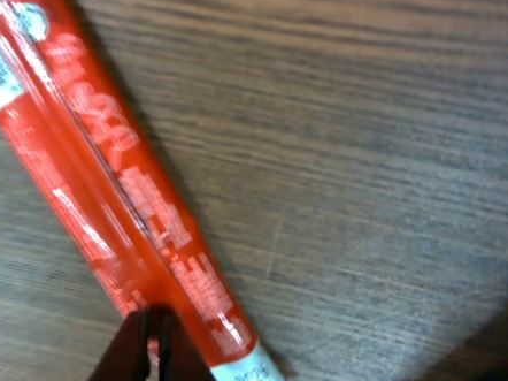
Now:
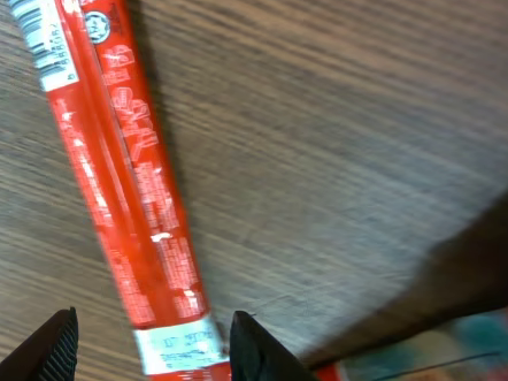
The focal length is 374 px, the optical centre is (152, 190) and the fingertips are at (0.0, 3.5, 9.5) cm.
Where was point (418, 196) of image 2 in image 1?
[495, 184]
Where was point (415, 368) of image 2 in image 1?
out of view
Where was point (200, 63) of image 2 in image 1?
[175, 69]
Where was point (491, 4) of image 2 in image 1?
out of view
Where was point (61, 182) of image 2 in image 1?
[40, 236]
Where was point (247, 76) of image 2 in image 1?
[235, 73]
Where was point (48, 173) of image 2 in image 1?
[24, 228]
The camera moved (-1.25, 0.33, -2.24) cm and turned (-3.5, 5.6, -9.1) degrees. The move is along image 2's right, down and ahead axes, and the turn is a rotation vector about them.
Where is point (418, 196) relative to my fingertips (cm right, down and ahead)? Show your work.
Same point in image 1: (495, 184)
Lens distortion: small
With the camera's turn undone = (495, 184) rotated by (3.5, -5.6, 9.1) degrees = (431, 210)
Shift in y = 210 - 196 = 14 px
Pixels from centre = 210 - 190 = 20 px
Depth = (focal length * move down - pixels from centre * move ahead) / shift = (374 * 0.33 - 20 * (-2.24)) / 14 = (123.42 - (-44.8)) / 14 = 168.22 / 14 = 12.0 cm
Right of the camera = (x - centre x) * depth / focal length = (418 - 152) * 12.0 / 374 = 8.5 cm
Down from the camera = (y - centre y) * depth / focal length = (196 - 190) * 12.0 / 374 = 0.2 cm
From the fingertips = (right, down, depth) - fingertips = (8.5, 0.2, 12.0) - (0.0, 3.5, 9.5) = (8.5, -3.3, 2.5) cm
If I closed now, would that point be between the fingertips? no
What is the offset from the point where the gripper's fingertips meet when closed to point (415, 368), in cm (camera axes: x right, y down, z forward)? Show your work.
Same point in image 1: out of view, so can't triangulate
Depth by eye ≈ 12.1 cm
Right of the camera = (x - centre x) * depth / focal length = (415 - 152) * 12.1 / 374 = 8.5 cm
Down from the camera = (y - centre y) * depth / focal length = (368 - 190) * 12.1 / 374 = 5.8 cm
From the fingertips = (right, down, depth) - fingertips = (8.5, 5.8, 12.1) - (0.0, 3.5, 9.5) = (8.5, 2.3, 2.6) cm
If I closed now, would that point be between the fingertips? no
